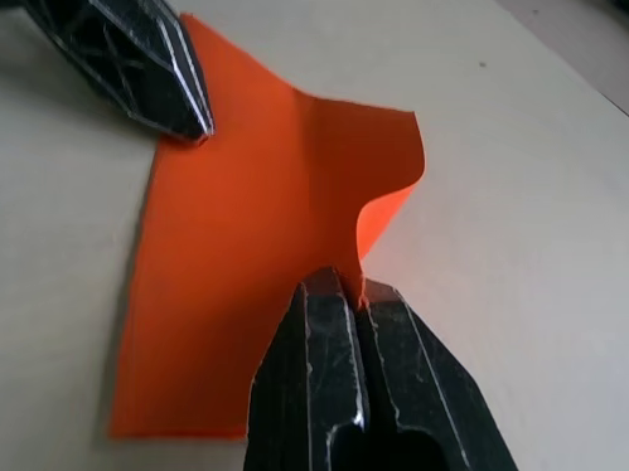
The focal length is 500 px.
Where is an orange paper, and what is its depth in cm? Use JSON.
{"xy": [301, 178], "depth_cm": 13.3}
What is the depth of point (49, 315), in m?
0.090
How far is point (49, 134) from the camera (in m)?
0.115
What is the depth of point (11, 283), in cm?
9.2
